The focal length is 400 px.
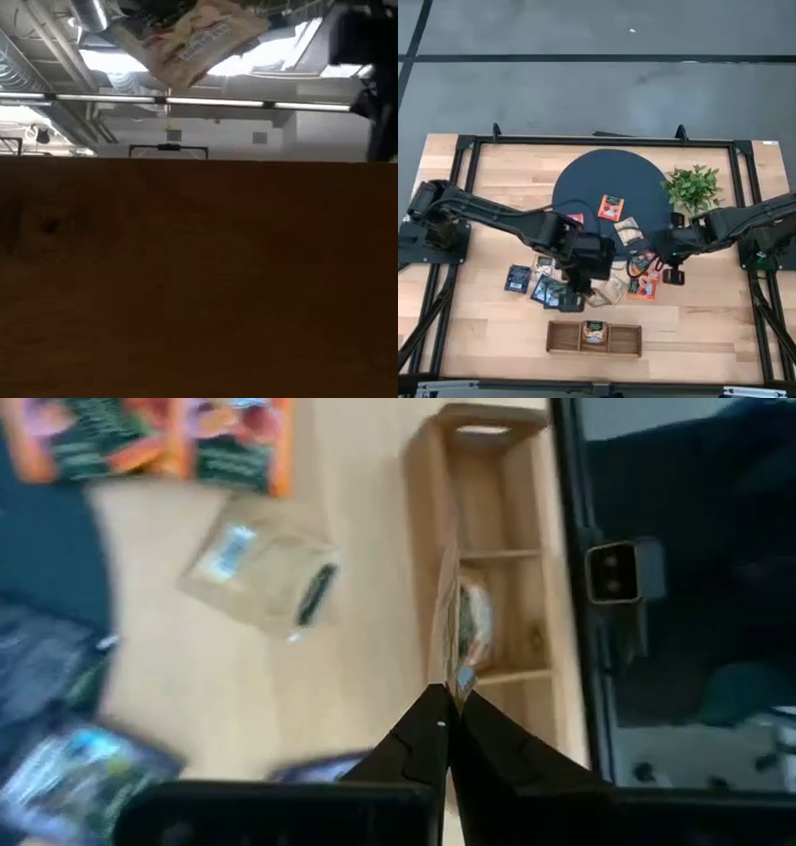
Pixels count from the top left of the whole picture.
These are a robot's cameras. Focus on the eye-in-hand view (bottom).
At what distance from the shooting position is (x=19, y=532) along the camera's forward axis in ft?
0.688

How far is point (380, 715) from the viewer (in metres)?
0.272

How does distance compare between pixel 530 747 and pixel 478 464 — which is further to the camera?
pixel 478 464

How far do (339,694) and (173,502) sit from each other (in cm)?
15.2

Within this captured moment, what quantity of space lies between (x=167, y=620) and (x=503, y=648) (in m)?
0.218

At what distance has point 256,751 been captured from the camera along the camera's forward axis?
247 mm

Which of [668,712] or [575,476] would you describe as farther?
[668,712]

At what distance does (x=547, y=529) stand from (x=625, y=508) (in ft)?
0.433

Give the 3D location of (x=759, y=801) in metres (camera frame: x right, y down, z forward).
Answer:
(0.030, 0.015, 0.034)

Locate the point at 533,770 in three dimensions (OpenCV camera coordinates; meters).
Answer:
(0.019, 0.021, 0.059)

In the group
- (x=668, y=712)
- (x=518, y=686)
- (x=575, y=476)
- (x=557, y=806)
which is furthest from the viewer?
(x=668, y=712)

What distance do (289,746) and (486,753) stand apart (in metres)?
0.213

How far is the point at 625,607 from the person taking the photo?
0.958ft

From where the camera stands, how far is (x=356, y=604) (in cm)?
26.8

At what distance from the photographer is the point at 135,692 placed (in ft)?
0.743

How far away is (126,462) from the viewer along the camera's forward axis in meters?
0.220

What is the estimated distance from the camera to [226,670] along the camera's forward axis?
0.795ft
